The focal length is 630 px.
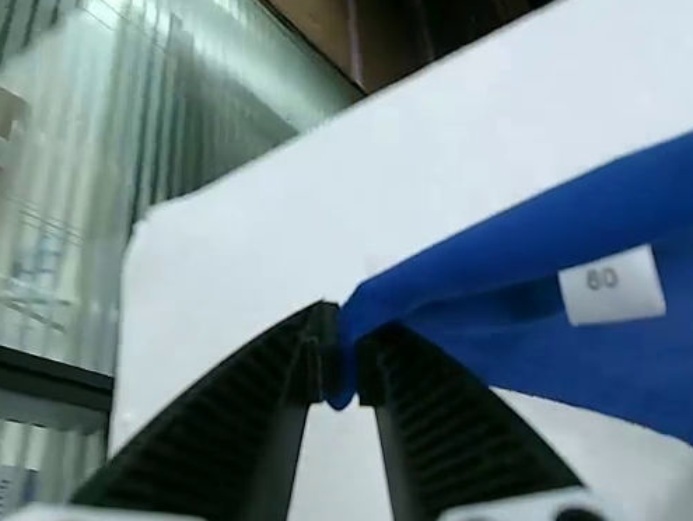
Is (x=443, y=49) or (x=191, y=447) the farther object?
(x=443, y=49)

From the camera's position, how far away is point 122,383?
2.067ft

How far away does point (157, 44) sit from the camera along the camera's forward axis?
3.388 feet

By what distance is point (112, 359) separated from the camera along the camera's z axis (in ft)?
2.288

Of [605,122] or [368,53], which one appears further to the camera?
[368,53]

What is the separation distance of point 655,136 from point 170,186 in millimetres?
669

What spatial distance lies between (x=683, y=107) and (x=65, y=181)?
68.4cm

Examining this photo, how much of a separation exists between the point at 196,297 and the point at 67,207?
26.6cm

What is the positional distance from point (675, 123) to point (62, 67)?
76.6 centimetres

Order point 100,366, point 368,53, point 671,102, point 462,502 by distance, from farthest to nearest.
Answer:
1. point 368,53
2. point 100,366
3. point 671,102
4. point 462,502

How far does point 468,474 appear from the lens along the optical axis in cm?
8.7

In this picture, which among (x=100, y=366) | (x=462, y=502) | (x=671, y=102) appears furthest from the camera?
(x=100, y=366)

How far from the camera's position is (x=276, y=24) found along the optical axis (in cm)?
139.7

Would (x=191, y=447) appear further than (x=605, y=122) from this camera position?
No

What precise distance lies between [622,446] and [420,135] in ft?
0.949

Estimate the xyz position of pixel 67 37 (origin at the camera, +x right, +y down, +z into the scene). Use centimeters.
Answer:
(-38.8, -31.2, 89.2)

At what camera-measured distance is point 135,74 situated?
0.955 metres

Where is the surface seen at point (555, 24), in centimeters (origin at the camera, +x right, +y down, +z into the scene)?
(16.7, -18.9, 49.3)

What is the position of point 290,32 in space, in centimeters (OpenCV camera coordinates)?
(-12.8, -52.1, 143.6)

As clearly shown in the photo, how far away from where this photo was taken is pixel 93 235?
762mm

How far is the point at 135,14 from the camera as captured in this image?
101.8 centimetres

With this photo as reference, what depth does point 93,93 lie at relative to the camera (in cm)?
88.2

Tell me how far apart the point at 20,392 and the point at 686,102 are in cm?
57.1
